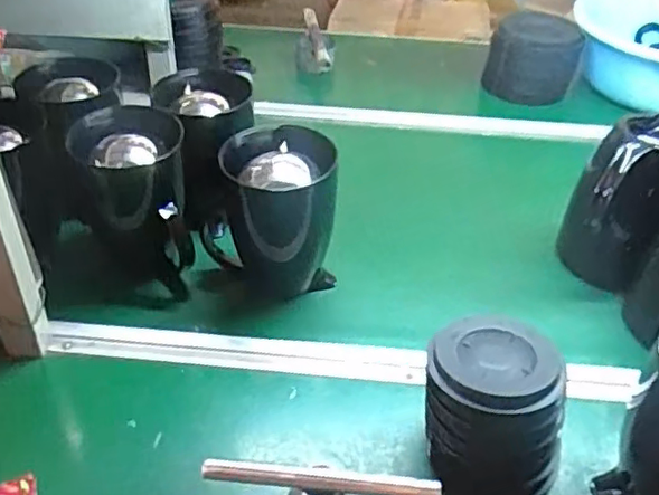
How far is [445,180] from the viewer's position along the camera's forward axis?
3.578ft

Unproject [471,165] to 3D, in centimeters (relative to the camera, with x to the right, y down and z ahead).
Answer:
(23.3, -13.5, 111.9)

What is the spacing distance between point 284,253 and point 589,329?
1.241 feet

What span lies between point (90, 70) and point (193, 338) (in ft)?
1.250

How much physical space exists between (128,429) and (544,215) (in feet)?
2.159

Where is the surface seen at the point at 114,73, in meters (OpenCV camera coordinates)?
(-0.281, -0.228, 0.877)

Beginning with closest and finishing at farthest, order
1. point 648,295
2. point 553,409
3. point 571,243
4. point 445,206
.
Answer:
point 553,409 < point 648,295 < point 571,243 < point 445,206

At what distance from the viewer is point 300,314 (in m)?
0.810

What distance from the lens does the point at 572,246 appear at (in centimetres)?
92.4

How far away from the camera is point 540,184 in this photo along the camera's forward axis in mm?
1058

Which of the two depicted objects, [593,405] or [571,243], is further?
[571,243]

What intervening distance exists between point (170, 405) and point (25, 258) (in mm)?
211

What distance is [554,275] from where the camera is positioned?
36.41 inches

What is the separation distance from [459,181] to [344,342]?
16.56 inches

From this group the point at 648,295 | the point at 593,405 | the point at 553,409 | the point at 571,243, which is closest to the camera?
the point at 553,409

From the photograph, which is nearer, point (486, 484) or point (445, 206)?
point (486, 484)

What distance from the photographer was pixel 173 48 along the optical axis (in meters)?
1.097

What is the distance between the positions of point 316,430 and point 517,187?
55.7 centimetres

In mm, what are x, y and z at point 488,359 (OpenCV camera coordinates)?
(145, 102, 630)

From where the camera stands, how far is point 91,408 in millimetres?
712

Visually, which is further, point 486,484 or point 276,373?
point 276,373

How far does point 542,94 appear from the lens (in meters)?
1.300

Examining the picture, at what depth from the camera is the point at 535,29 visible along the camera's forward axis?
3.954 ft
